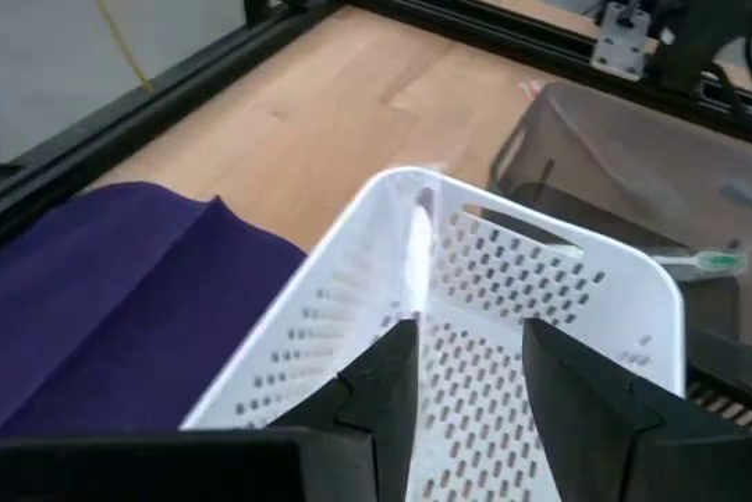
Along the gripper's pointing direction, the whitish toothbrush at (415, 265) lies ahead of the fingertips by 0.092 meters.
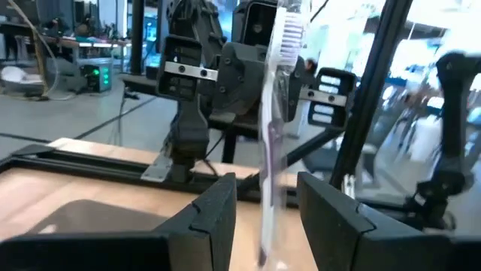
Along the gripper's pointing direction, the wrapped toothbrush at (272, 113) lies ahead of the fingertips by 0.052 meters.
